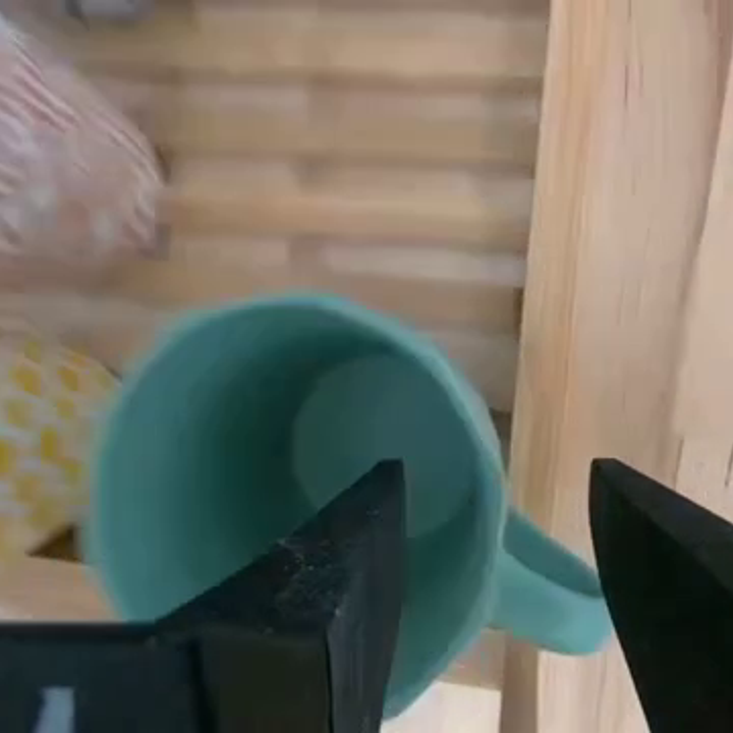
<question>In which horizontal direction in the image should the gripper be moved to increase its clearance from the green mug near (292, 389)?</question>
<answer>Right</answer>
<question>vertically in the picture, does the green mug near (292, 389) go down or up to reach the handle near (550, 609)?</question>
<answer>Down</answer>
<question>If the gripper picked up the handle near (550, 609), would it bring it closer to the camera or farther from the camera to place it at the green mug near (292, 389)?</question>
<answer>Farther</answer>
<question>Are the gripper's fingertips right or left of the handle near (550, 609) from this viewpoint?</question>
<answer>Left</answer>
